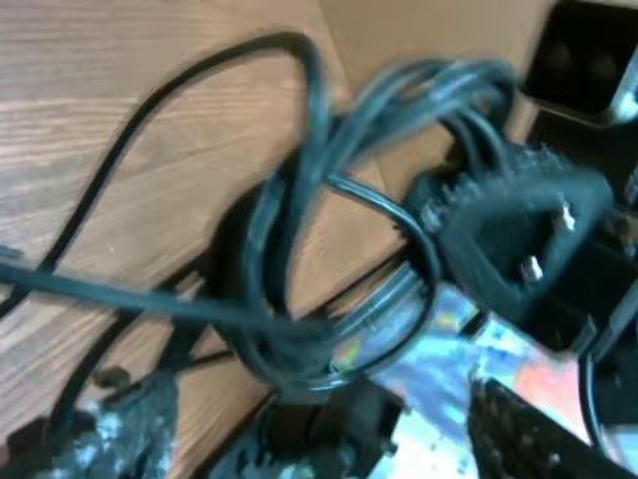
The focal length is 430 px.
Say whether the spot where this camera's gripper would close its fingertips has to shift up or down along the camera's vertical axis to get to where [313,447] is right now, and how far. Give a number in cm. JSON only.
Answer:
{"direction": "down", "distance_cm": 15.2}

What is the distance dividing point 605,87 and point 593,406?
0.591ft

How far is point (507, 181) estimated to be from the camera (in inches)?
5.31

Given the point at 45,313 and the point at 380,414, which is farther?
the point at 380,414

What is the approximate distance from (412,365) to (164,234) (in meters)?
0.769

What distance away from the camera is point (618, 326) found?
16.6cm

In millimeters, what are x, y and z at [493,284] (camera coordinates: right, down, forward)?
(63, 16, 154)

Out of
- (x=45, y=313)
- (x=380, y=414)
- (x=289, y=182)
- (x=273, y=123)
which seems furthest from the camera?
(x=273, y=123)

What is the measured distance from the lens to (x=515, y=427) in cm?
7.2

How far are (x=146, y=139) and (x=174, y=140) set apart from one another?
1.40 inches

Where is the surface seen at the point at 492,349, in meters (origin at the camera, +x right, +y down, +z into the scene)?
(0.376, 0.238, 0.923)

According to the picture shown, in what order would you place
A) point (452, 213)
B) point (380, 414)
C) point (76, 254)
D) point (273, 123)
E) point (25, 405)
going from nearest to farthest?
1. point (452, 213)
2. point (25, 405)
3. point (76, 254)
4. point (380, 414)
5. point (273, 123)

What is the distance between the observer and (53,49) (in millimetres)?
395

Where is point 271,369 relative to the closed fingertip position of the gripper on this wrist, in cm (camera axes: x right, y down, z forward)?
(-1.3, -0.2, 1.1)

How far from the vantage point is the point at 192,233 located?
1.568 feet

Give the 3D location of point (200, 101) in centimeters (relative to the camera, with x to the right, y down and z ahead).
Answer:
(-14.5, -16.8, 52.9)

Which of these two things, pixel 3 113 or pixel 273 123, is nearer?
pixel 3 113

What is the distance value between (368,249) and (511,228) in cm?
64.8

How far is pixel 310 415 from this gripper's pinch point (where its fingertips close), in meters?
0.346

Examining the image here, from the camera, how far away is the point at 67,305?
35.8 centimetres

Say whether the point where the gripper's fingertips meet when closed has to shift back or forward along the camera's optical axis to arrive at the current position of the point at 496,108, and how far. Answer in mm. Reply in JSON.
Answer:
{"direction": "forward", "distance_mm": 20}

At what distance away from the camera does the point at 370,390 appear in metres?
0.414

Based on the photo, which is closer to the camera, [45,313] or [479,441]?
[479,441]

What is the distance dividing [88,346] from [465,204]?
0.349 m

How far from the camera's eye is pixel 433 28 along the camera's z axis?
2.524 feet

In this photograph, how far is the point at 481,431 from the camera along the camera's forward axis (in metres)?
0.086
